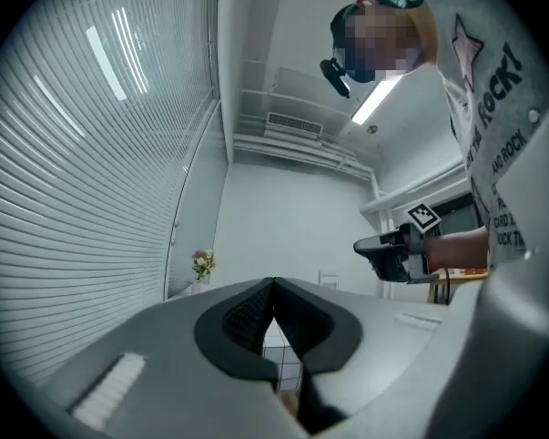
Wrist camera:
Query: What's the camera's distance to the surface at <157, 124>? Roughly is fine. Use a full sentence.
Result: The surface at <157, 124> appears at a camera distance of 0.4 metres.
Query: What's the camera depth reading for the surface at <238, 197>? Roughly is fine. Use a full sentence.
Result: In this image, the depth of the surface at <238, 197> is roughly 2.2 metres.
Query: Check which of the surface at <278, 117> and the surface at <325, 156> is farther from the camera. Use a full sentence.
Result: As for the surface at <278, 117> and the surface at <325, 156>, the farther away is the surface at <325, 156>.
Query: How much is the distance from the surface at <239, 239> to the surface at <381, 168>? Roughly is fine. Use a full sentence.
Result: The real-world distance between the surface at <239, 239> and the surface at <381, 168> is approximately 3.3 metres.
